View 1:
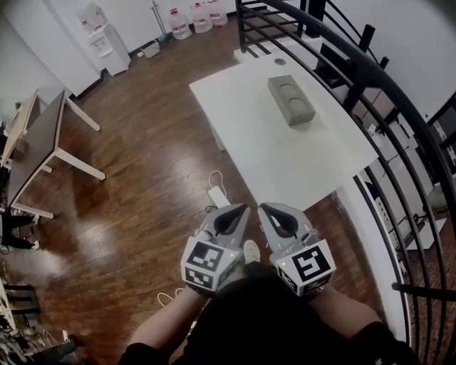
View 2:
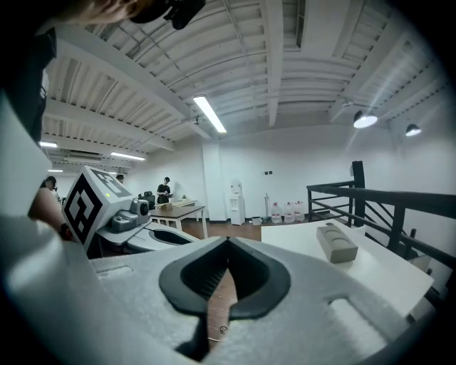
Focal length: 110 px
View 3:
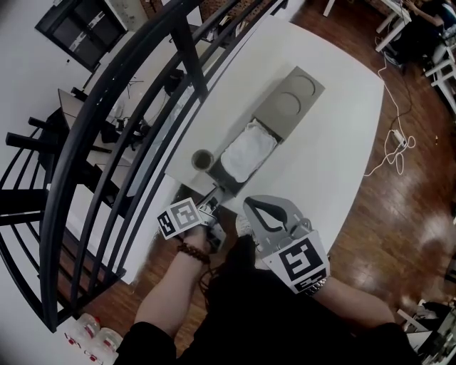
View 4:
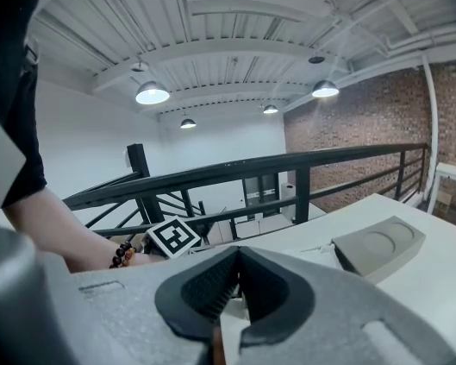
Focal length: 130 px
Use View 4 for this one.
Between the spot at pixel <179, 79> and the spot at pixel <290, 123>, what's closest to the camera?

spot at pixel <179, 79>

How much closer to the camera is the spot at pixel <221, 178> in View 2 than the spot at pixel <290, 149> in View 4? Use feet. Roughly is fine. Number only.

6

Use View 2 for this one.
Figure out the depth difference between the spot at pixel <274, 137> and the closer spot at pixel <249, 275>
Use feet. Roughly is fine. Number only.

9

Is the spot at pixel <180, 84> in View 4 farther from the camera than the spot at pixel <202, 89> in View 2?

yes

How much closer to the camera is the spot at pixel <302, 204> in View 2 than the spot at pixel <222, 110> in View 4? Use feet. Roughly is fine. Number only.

8

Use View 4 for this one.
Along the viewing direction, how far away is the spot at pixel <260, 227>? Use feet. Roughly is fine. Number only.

15

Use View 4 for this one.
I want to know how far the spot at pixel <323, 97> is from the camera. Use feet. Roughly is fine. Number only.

9

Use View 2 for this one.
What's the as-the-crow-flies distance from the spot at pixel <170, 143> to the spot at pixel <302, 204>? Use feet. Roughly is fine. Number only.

15

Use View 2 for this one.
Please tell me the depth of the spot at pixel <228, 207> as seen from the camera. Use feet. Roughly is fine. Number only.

10

